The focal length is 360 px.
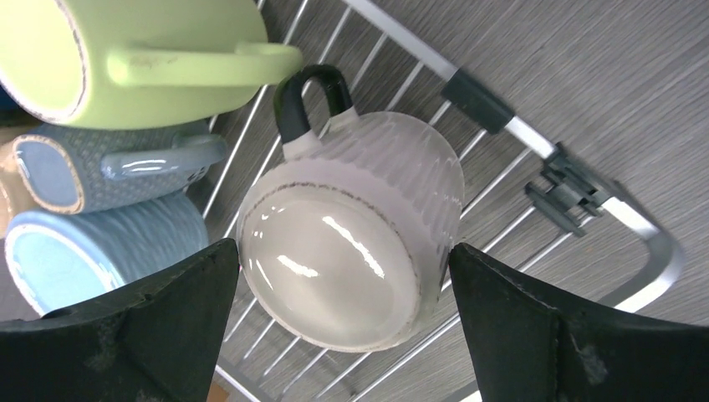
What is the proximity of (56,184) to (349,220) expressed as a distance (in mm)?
167

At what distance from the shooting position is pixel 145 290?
0.091 meters

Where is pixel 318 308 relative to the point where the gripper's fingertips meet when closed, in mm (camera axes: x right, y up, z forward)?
(-8, -18, -22)

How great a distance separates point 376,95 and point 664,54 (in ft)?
0.511

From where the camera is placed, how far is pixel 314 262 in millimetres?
122

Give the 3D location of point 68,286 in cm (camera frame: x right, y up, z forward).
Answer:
(-17.6, -5.0, 22.4)

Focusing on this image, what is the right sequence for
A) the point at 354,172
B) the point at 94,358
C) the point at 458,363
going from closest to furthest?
the point at 94,358 → the point at 354,172 → the point at 458,363

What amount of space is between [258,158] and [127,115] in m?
0.137

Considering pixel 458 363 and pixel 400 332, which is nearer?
pixel 400 332

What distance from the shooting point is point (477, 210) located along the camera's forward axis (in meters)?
0.248

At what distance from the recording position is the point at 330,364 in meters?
0.357

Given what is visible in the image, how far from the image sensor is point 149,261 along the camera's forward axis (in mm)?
226

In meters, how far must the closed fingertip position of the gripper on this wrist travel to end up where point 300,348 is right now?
0.252

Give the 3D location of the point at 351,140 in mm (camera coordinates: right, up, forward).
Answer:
(1, 25, 138)

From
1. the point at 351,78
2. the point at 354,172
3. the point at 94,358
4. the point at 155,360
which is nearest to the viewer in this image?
the point at 94,358

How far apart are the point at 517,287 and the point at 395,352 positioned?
255 millimetres

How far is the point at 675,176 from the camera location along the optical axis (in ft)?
0.669

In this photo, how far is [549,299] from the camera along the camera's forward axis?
0.277 feet

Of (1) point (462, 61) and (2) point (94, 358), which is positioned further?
(1) point (462, 61)

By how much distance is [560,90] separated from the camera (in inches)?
8.13

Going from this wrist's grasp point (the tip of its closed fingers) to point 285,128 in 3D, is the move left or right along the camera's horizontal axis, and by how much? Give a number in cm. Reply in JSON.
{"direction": "left", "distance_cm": 2.1}

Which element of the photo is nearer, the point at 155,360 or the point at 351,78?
the point at 155,360

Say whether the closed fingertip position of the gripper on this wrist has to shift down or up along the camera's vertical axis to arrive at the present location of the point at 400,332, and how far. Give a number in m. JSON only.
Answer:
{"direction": "down", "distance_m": 0.025}

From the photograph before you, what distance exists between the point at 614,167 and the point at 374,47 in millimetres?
163

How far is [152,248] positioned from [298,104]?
0.157 meters

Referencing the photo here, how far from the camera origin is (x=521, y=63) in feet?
0.682

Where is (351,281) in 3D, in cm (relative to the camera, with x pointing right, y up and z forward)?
(0.0, -2.5, 12.0)
